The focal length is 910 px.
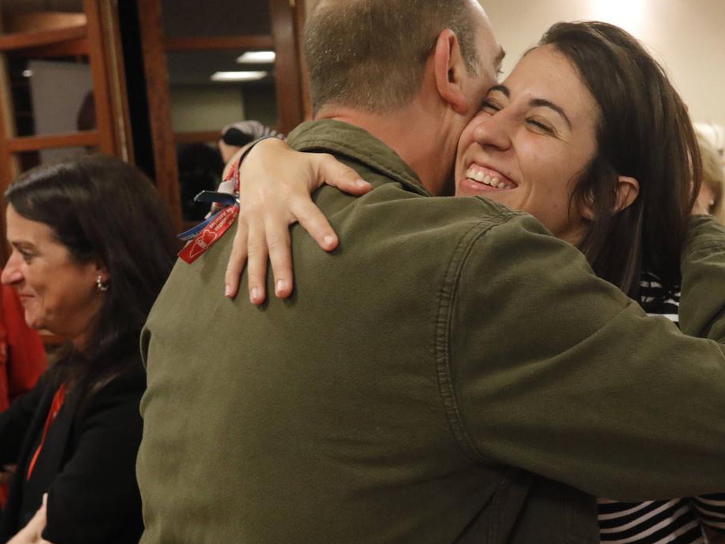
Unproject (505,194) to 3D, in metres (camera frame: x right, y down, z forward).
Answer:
(0.19, -0.10, 1.17)

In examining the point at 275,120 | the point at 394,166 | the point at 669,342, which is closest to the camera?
the point at 669,342

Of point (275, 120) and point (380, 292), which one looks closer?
point (380, 292)

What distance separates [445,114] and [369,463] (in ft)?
1.62

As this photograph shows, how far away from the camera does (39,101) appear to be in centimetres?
521

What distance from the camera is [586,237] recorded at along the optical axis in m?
1.20

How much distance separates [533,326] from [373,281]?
0.15 meters

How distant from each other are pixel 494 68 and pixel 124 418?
2.52 ft

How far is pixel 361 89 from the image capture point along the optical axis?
112cm

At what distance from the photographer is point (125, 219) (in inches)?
65.6

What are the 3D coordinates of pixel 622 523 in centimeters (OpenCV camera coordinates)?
(32, 31, 107)

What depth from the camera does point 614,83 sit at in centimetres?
117

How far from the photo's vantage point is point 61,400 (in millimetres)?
1643

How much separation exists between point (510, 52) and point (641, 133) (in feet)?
17.1

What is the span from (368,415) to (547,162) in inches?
19.0

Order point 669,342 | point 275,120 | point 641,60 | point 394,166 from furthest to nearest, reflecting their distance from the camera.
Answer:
point 275,120
point 641,60
point 394,166
point 669,342

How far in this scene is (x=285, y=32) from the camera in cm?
562

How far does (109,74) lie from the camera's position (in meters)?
4.82

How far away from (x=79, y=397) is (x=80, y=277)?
247 millimetres

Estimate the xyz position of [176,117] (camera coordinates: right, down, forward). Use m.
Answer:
(-1.07, -0.88, 5.53)

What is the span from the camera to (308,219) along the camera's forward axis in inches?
35.5

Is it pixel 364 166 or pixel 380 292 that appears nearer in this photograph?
pixel 380 292
